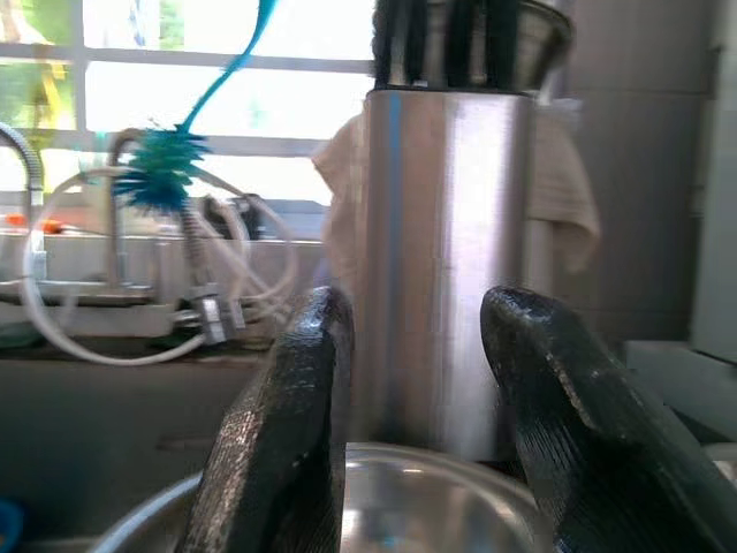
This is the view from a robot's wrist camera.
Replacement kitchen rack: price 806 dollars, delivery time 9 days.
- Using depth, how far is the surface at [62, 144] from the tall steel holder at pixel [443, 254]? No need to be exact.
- ~22in.
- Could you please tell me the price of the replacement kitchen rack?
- 806 dollars
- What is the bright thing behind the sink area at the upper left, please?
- A window with bars
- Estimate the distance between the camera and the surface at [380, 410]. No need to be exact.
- ~12in.
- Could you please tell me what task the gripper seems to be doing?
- Reaching towards a metal container
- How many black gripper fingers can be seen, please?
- There are two black gripper fingers.
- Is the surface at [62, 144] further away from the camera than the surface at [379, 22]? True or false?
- True.
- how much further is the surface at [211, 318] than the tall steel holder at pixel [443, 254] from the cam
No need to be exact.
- ~4in.
